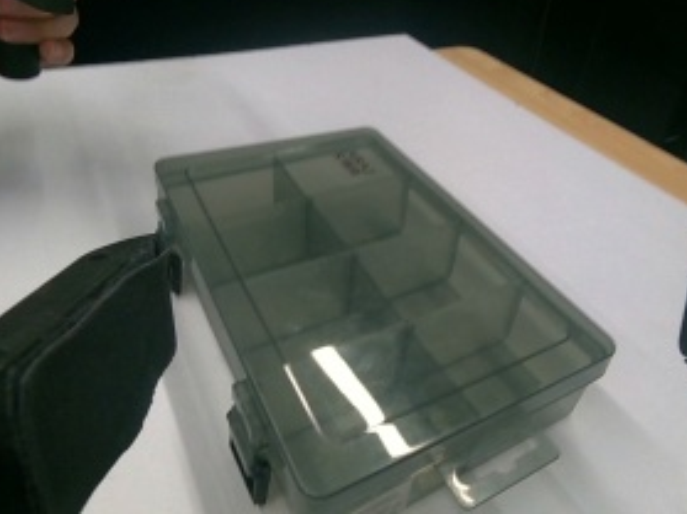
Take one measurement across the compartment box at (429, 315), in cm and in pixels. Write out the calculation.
True size ≈ 14.2 cm
Edge pixels: (222, 347), (563, 295)
Apparent size = sqrt((563 - 222)^2 + (347 - 295)^2) = 345 px
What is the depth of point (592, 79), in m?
1.508
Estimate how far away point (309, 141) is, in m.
0.318
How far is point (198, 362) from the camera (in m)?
0.239
